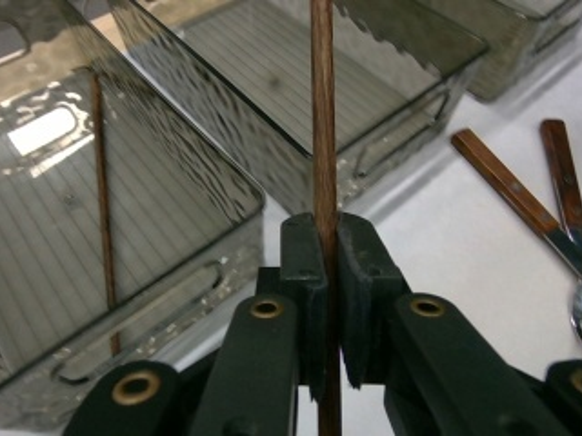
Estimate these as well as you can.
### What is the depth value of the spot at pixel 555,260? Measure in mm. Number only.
255

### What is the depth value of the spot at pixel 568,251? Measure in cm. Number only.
25.0

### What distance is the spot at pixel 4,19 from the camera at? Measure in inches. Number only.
11.2

